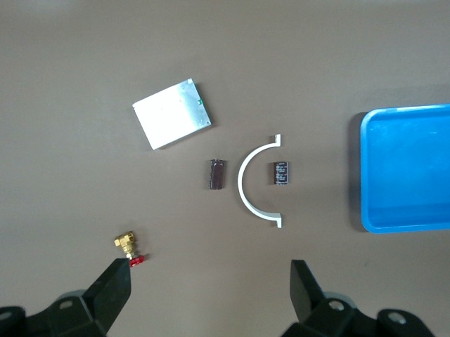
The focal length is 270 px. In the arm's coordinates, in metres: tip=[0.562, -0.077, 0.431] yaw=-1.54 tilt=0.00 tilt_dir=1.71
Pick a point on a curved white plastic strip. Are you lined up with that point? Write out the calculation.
Curved white plastic strip: pixel (274, 217)
Going straight down, the gripper lands at: (223, 182)
Gap right in the picture ≈ 0.108 m
Gap up in the picture ≈ -0.074 m
Picture right, in the arm's axes = (cos(yaw), sin(yaw)) = (cos(-1.54), sin(-1.54)) = (0.031, -1.000)
Picture up, in the arm's axes = (-sin(yaw), cos(yaw)) = (1.000, 0.031)
Move = gap right × picture right + gap up × picture up = 0.108 × (0.031, -1.000) + (-0.074) × (1.000, 0.031) = (-0.071, -0.110) m
New position = tip + move = (0.562, -0.077) + (-0.071, -0.110) = (0.491, -0.187) m
Distance to move = √((-0.071)² + (-0.110)²) = 0.131 m
Lined up (within 0.02 m)? 0.131 ≥ 0.02, so no
